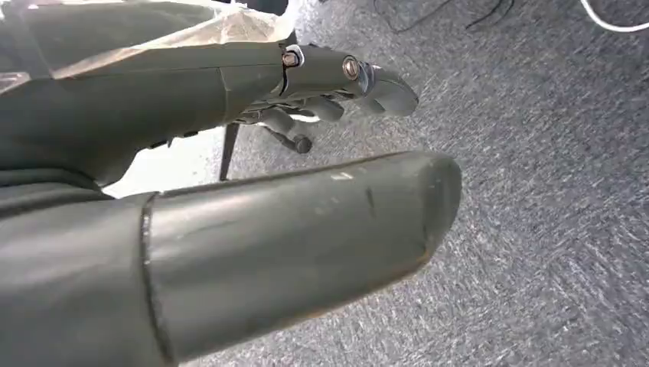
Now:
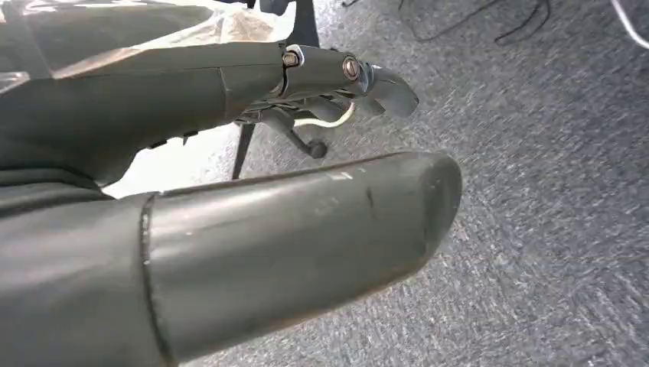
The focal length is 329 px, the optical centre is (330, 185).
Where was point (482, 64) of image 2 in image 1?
[456, 52]
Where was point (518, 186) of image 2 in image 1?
[494, 167]
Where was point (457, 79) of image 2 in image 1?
[432, 68]
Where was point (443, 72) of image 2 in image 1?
[419, 61]
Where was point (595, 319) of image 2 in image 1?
[568, 287]
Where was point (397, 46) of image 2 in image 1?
[374, 38]
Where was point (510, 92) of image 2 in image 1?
[483, 77]
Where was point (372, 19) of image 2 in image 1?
[349, 13]
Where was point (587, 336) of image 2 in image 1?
[561, 303]
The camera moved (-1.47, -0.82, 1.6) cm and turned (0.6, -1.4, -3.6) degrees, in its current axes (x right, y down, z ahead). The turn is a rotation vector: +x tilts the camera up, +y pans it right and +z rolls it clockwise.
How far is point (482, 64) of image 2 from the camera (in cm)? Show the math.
In image 1: (456, 52)
Lens distortion: small
Corrected for the turn = (456, 52) rotated by (-0.6, 1.4, 3.6) degrees = (473, 63)
Shift in x = 473 - 482 = -9 px, too small to triangulate
Estimated depth ≈ 69.4 cm
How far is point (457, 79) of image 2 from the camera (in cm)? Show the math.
In image 1: (432, 68)
Lens distortion: small
Corrected for the turn = (432, 68) rotated by (-0.6, 1.4, 3.6) degrees = (448, 78)
Shift in x = 448 - 457 = -9 px, too small to triangulate
Estimated depth ≈ 71.8 cm
